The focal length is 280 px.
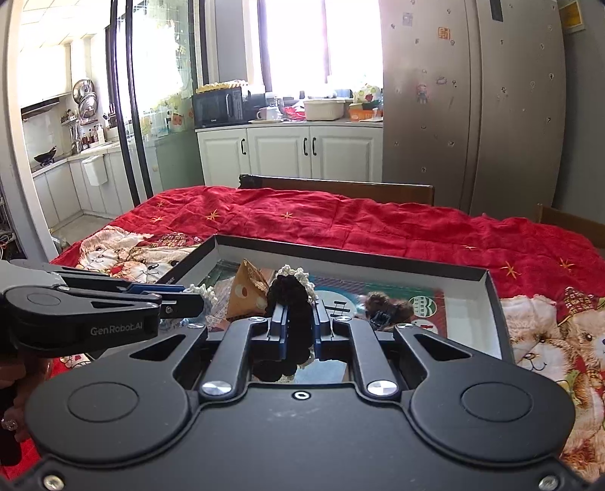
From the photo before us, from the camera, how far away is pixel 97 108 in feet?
8.98

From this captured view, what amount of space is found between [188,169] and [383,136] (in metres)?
1.59

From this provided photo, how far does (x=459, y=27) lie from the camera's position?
0.79 meters

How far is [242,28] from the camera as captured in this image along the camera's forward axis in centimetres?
176.7

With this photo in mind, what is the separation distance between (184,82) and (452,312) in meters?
2.36

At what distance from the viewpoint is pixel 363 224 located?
0.42 meters

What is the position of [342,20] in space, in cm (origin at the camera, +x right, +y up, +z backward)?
(30.8, 158.9, -159.4)

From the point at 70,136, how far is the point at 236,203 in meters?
3.88

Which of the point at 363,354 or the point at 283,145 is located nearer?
the point at 363,354

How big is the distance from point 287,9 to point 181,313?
2.38 meters

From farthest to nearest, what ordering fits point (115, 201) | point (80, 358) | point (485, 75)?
point (115, 201)
point (485, 75)
point (80, 358)

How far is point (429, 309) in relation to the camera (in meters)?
0.24

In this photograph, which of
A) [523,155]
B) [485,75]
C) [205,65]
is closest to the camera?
[485,75]

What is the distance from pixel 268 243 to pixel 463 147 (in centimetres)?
111.9

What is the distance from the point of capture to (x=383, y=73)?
1.03 metres

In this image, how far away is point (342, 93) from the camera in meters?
1.75

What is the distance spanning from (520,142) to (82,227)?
149.18 inches

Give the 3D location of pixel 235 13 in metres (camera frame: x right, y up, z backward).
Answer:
(-0.535, 1.826, -1.712)

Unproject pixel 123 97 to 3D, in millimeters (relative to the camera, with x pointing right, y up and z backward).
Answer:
(-1118, 888, -1361)

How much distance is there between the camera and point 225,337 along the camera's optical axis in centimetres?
8.0

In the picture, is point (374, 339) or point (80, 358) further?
point (80, 358)

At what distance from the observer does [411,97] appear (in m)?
1.04

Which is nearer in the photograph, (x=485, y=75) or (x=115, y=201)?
(x=485, y=75)
